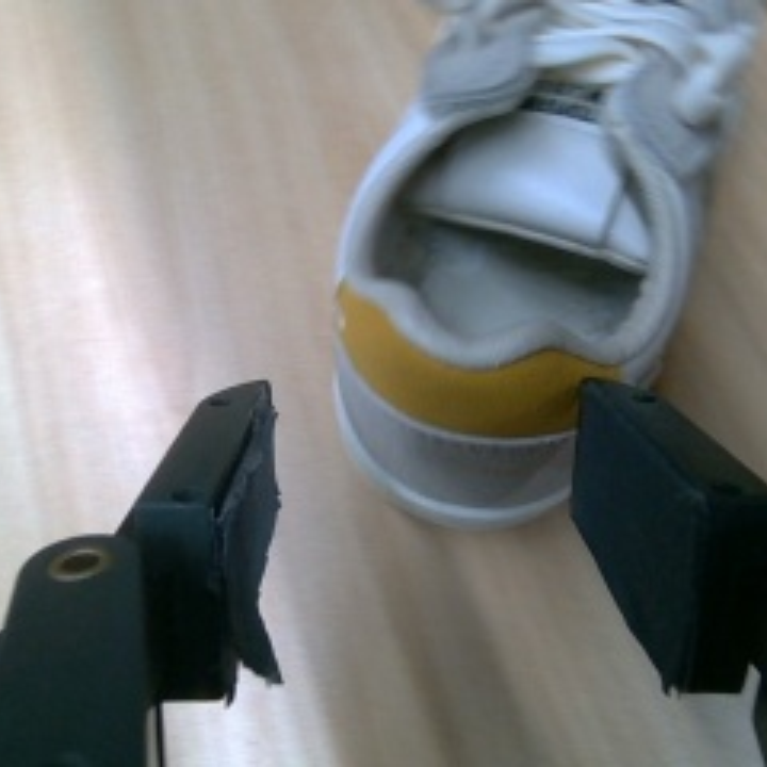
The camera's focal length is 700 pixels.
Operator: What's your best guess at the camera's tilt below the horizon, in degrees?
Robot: approx. 73 deg
